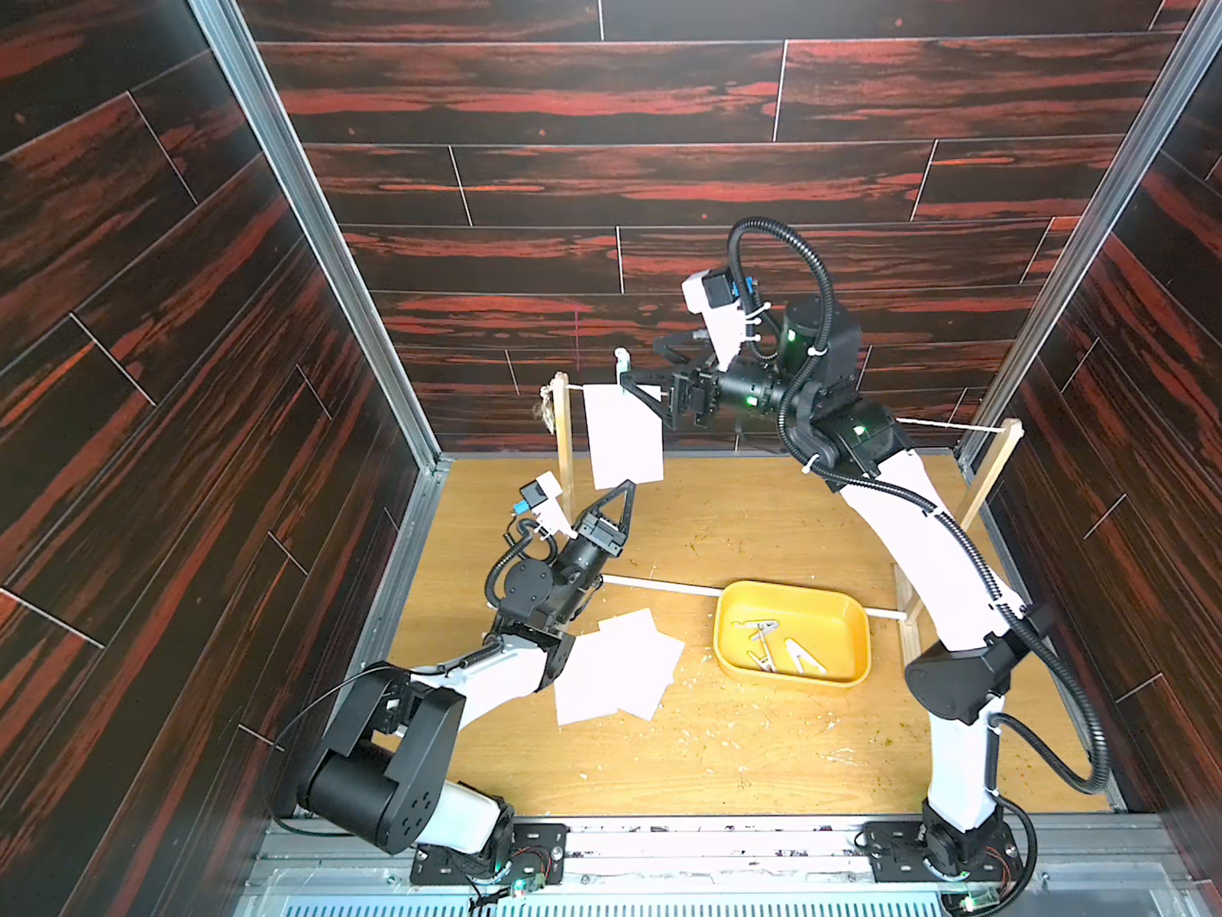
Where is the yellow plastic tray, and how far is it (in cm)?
(778, 632), 96.1 cm
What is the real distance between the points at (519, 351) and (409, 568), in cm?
45.9
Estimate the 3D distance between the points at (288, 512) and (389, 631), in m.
0.28
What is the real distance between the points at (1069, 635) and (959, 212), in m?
0.71
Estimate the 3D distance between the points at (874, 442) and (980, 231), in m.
0.60
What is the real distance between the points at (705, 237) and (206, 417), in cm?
71.2
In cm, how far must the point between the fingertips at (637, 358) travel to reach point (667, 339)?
4.8
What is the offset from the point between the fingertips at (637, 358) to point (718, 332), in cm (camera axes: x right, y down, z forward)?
8.3, -0.6, -7.3
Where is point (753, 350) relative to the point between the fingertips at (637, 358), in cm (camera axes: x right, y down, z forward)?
12.0, 0.8, -5.7
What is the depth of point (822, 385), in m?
0.51
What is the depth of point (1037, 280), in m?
0.95
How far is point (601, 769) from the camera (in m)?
0.82
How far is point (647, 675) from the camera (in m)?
0.91
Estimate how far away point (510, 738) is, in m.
0.86
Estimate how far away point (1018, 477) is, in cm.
107.4
